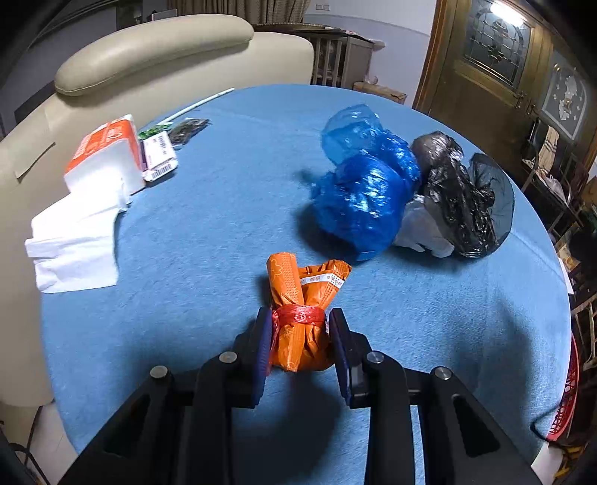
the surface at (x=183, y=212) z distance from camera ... 195 millimeters.
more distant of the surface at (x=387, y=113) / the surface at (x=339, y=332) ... The surface at (x=387, y=113).
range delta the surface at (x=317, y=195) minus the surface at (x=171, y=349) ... 34 millimeters.
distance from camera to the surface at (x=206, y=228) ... 184 millimeters.
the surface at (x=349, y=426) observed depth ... 104 millimeters.
